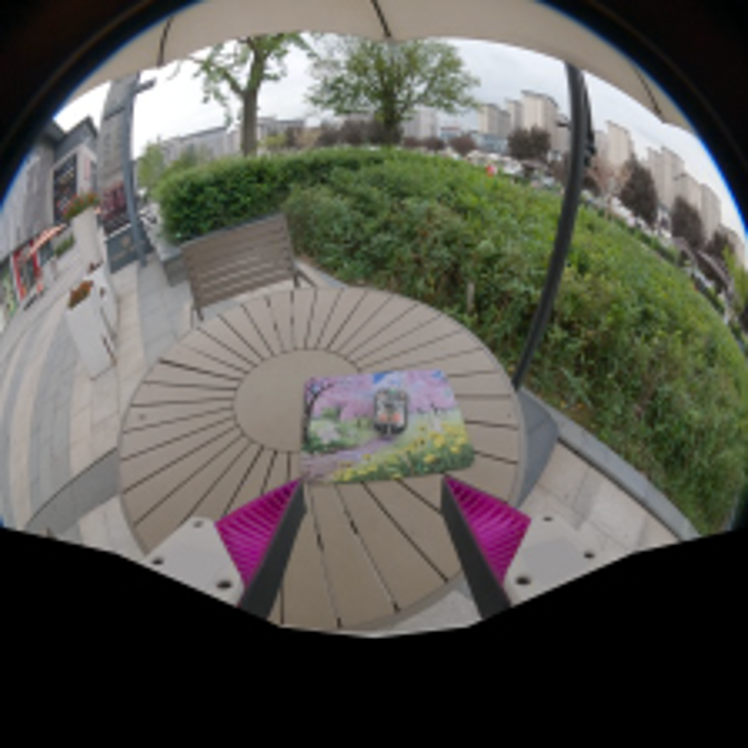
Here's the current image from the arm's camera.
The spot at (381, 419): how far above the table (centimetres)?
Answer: Roughly 2.1 cm.
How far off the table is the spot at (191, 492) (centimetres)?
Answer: Roughly 0.0 cm.
